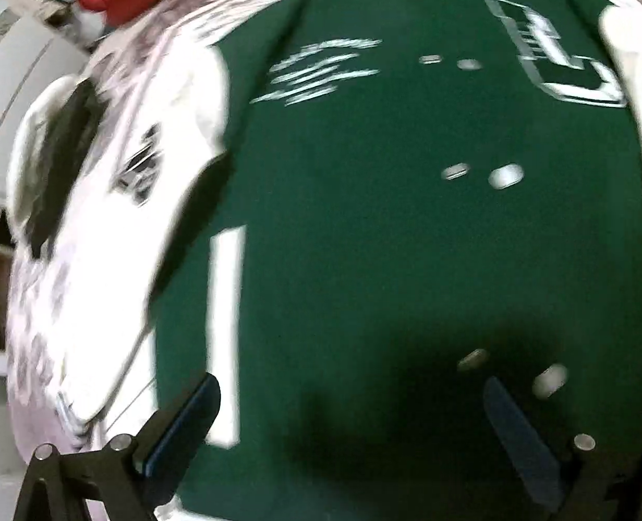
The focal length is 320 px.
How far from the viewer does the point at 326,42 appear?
27.9cm

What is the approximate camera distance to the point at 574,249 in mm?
160

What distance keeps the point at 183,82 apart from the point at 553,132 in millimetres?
430

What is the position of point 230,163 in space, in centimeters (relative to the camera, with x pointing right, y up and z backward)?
(-8.4, 8.9, -27.6)

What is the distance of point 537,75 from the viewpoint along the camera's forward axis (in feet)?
0.626

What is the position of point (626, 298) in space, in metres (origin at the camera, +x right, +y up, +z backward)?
(0.196, -0.021, -0.134)

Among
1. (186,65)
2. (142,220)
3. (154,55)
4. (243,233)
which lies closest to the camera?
(243,233)

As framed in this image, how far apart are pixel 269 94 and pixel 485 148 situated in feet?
0.680

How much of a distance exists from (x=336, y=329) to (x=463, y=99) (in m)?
0.200

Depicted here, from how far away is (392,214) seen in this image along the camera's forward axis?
0.210 m

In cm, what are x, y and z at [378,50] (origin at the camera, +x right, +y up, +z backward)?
(4.9, 20.1, -25.2)

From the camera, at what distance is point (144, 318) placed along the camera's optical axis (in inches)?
10.64

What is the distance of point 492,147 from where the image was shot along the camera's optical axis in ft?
0.638

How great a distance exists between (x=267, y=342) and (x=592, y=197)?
257 mm

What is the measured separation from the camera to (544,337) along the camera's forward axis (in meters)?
0.155

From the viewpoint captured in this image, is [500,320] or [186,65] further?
[186,65]

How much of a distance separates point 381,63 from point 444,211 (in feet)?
0.519

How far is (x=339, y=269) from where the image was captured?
215 mm

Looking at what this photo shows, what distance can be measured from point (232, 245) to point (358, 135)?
0.131 meters

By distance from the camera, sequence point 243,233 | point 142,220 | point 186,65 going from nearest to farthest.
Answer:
point 243,233 → point 142,220 → point 186,65

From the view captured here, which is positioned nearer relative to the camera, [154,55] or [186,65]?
[186,65]

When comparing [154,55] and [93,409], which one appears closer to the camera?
[93,409]

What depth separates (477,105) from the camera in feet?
0.674
